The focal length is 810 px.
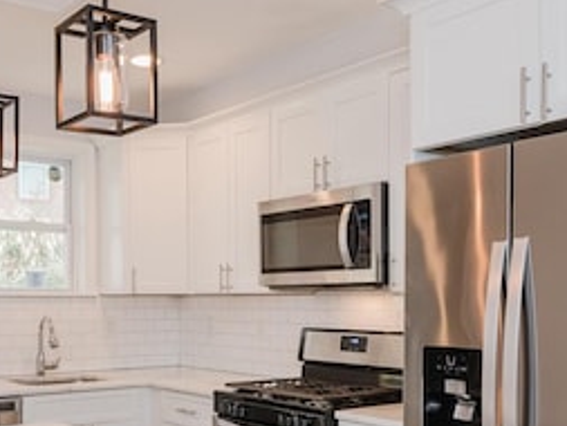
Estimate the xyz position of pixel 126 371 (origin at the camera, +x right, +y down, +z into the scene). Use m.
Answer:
(-0.97, 0.98, 4.88)

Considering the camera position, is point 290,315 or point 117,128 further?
point 290,315

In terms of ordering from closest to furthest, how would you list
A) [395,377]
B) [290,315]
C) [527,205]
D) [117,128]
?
1. [117,128]
2. [527,205]
3. [395,377]
4. [290,315]

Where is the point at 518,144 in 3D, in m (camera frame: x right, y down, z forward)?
(0.66, -0.19, 2.42)

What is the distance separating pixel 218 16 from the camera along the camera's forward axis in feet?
12.3

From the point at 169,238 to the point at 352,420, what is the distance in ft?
6.31

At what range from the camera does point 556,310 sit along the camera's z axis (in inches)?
89.6

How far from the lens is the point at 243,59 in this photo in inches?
175

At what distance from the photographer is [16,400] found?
3840 millimetres

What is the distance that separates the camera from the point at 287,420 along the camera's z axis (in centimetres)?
330

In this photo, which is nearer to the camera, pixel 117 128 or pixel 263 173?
pixel 117 128

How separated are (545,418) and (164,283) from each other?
274 centimetres

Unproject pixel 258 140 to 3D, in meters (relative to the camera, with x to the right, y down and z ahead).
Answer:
(-0.14, -0.36, 4.18)

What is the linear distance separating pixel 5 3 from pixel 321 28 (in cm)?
147

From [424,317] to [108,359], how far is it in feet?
9.09

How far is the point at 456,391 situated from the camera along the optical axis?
2527 mm

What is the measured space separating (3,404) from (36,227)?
128 centimetres

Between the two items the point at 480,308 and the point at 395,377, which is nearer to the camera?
the point at 480,308

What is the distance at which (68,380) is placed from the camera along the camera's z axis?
430cm

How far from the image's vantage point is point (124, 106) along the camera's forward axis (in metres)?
1.77

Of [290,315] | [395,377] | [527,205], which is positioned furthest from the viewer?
[290,315]

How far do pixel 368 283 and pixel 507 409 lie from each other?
1229 millimetres

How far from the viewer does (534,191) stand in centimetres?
236
